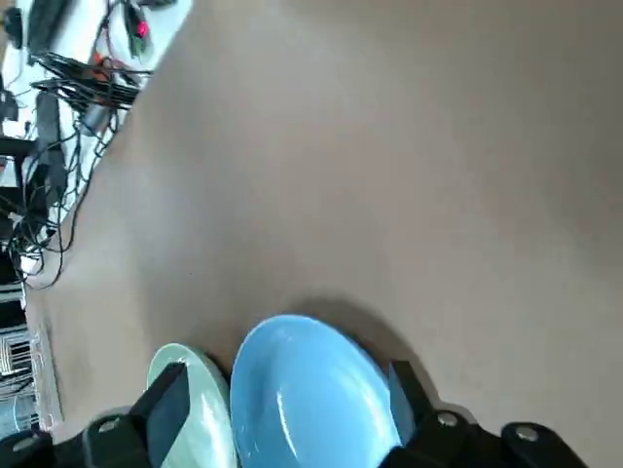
<question>Give the depth of the surface at (x=534, y=224) relative to the camera. Measure in meters. Return JSON.</question>
<answer>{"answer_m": 0.213}</answer>
<question>Judging from the image, how far is the surface at (x=534, y=224) from the surface at (x=167, y=253)? Measure in meters. Return JSON.</question>
<answer>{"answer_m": 0.420}</answer>
<question>Give me the depth of the surface at (x=480, y=416). Measure in meters. Return JSON.</question>
<answer>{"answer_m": 0.235}</answer>
<question>which is nearer, the surface at (x=228, y=73) or the surface at (x=332, y=330)
Return JSON.</question>
<answer>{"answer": "surface at (x=332, y=330)"}</answer>
<question>What's the range from the camera to the surface at (x=167, y=253)? Measure in meters. Return JSON.</question>
<answer>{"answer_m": 0.490}</answer>
